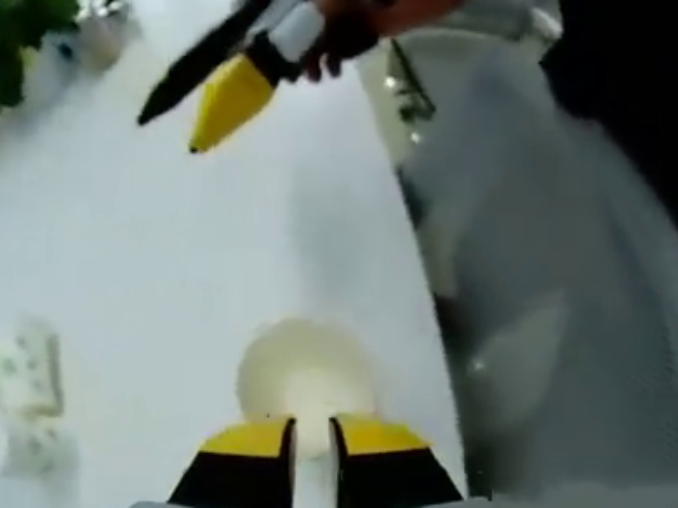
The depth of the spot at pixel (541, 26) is 36.5 inches.
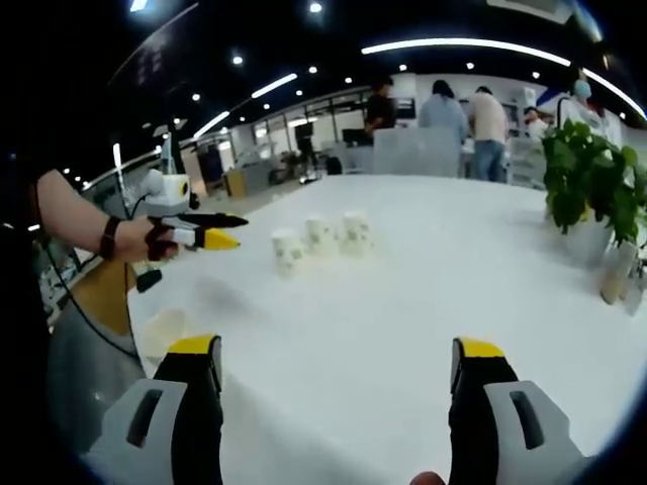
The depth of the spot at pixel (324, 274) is 15.2 inches.
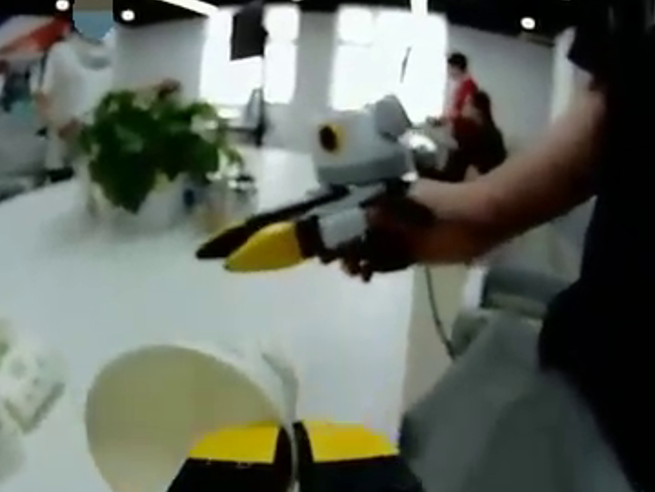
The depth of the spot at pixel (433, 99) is 183.2 inches.
